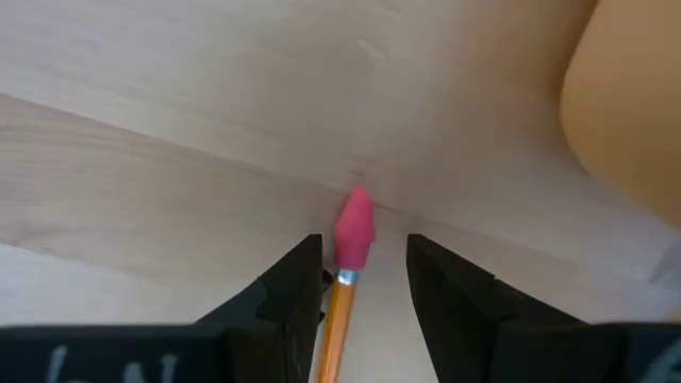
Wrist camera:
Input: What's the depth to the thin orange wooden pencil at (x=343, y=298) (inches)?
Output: 4.5 inches
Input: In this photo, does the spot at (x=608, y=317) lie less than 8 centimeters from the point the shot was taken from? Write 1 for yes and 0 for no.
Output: 0
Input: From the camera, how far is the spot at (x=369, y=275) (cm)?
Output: 11.6 centimeters
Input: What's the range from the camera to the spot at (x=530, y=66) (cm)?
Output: 9.5 centimeters
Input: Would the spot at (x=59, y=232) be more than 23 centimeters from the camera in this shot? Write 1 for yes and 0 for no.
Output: 0
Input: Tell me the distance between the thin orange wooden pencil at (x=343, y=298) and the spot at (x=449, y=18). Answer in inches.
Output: 3.5 inches
